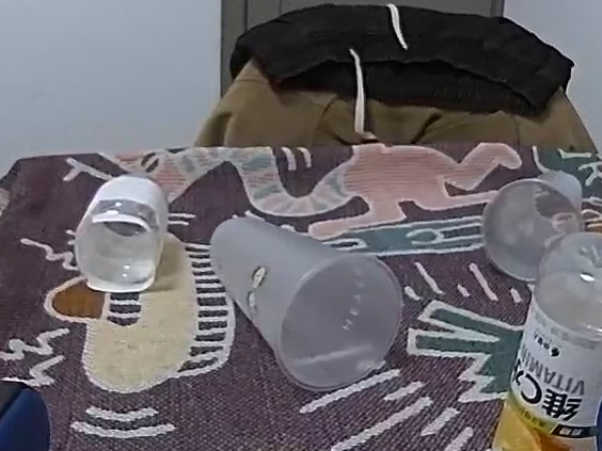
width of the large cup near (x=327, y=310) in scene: 7.1 cm
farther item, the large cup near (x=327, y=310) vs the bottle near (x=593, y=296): the large cup
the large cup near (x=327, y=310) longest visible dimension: 11.7 cm
